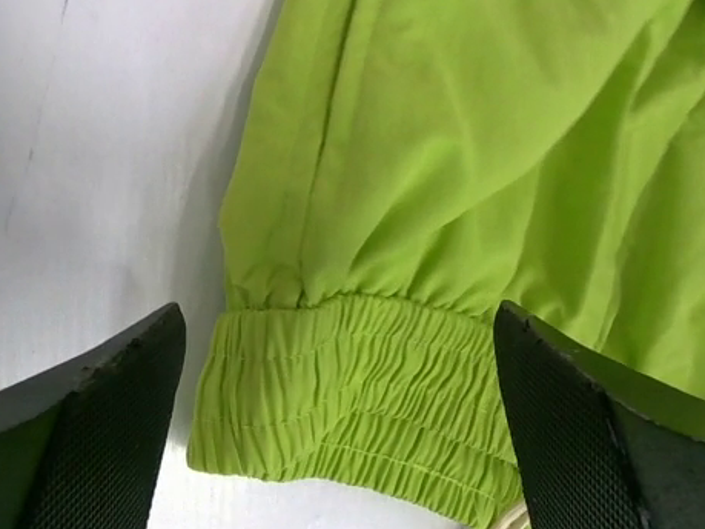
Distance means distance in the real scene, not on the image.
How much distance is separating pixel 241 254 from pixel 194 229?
0.062ft

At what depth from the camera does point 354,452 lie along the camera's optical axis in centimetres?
22.7

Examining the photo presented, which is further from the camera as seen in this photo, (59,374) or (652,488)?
(59,374)

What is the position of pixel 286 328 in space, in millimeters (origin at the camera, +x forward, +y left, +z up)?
(176, 20, -19)

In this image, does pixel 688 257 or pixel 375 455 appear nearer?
pixel 375 455

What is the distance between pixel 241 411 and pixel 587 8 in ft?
0.719

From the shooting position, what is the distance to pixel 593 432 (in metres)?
0.091

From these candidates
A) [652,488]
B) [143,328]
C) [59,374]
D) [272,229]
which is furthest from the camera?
[272,229]

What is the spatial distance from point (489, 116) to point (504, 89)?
0.014 metres

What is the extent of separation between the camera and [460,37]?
21.5cm

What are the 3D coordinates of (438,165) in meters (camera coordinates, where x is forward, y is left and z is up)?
(0.206, -0.029, 0.034)

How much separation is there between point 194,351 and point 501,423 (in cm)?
12.7

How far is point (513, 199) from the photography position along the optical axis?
24.7cm

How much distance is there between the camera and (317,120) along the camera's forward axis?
0.181 meters

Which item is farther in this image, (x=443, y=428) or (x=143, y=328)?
(x=443, y=428)

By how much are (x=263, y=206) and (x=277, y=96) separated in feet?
0.111

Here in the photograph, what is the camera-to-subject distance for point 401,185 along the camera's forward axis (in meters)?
0.196

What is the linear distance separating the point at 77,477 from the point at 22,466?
0.054 feet

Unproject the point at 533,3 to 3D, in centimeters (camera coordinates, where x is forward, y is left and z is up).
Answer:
(23.9, -7.3, 10.5)

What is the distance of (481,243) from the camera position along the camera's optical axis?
236mm

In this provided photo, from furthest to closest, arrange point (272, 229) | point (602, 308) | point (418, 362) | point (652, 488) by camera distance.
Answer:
1. point (602, 308)
2. point (418, 362)
3. point (272, 229)
4. point (652, 488)

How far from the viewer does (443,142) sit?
0.204 meters

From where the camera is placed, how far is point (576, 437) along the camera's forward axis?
0.320ft
